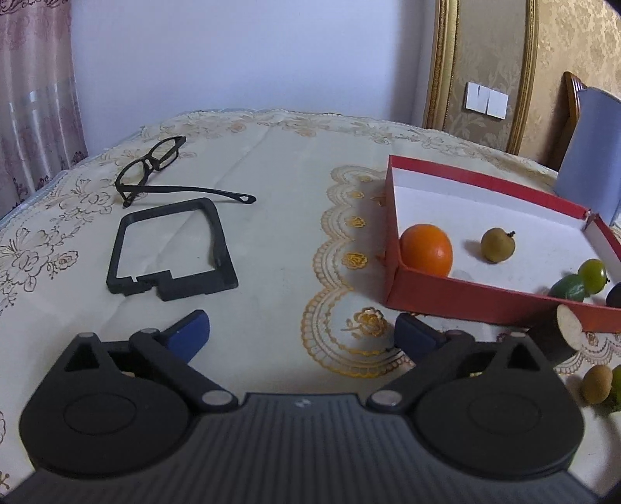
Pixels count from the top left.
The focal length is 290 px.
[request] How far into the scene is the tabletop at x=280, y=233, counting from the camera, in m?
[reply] About 0.225 m
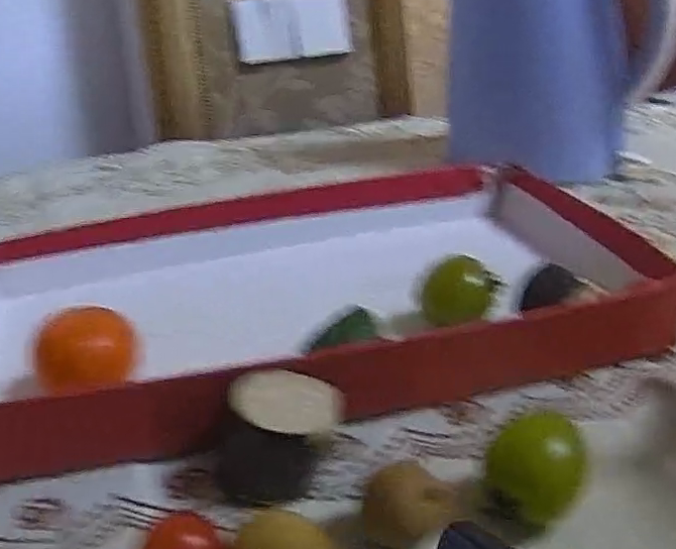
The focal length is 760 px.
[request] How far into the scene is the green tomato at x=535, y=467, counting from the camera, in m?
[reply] About 0.204 m
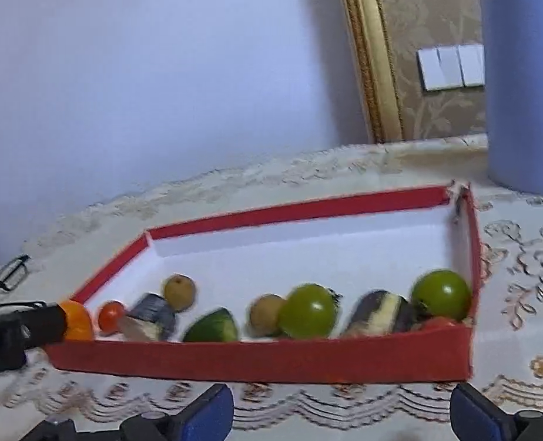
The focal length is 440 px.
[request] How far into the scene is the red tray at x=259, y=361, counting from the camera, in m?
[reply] About 0.222 m
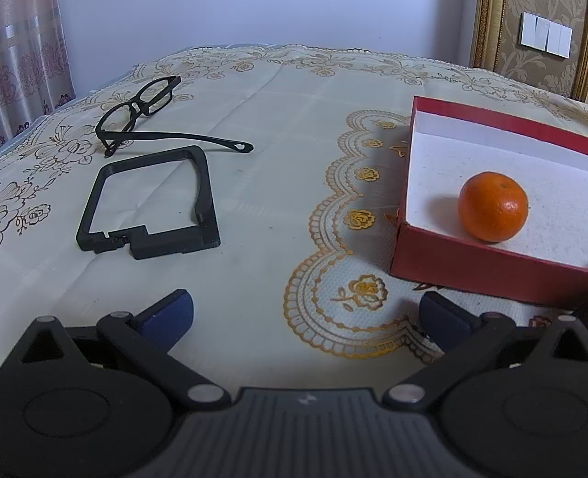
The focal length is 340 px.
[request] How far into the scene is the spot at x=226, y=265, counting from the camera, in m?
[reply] About 0.176 m
